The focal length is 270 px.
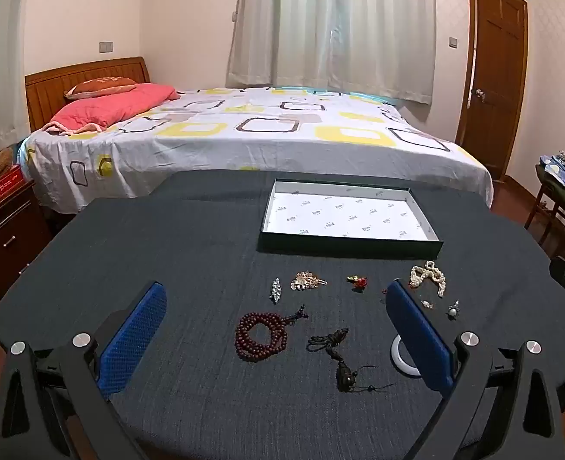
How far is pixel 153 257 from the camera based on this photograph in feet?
1.366

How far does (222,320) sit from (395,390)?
23.3 cm

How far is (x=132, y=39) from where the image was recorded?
5.133ft

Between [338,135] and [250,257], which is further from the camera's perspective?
[338,135]

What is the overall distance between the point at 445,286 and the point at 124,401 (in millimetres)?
484

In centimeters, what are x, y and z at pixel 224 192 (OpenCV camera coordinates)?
(-14.1, -9.0, 63.1)

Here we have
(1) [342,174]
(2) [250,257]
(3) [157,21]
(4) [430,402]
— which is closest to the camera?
(4) [430,402]

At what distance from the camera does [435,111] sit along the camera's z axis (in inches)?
73.42

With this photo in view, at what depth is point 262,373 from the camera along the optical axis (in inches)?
10.67

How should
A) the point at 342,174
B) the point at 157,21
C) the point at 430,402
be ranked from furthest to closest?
1. the point at 157,21
2. the point at 342,174
3. the point at 430,402

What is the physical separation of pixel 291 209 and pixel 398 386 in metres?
0.400

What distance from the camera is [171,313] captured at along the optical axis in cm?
32.9

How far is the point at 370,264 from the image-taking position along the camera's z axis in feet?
1.392

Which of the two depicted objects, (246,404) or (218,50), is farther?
(218,50)

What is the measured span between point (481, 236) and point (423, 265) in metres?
0.227

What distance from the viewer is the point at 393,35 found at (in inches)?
58.29

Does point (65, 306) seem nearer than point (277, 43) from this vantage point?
Yes

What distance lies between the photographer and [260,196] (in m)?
0.613

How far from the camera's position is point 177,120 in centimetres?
98.8

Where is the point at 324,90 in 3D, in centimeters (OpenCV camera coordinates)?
(33.3, -107.2, 184.2)

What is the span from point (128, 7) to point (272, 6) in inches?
48.79

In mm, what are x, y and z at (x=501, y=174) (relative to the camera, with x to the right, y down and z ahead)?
(2360, -527, 2083)

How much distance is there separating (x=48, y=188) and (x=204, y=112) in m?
0.846
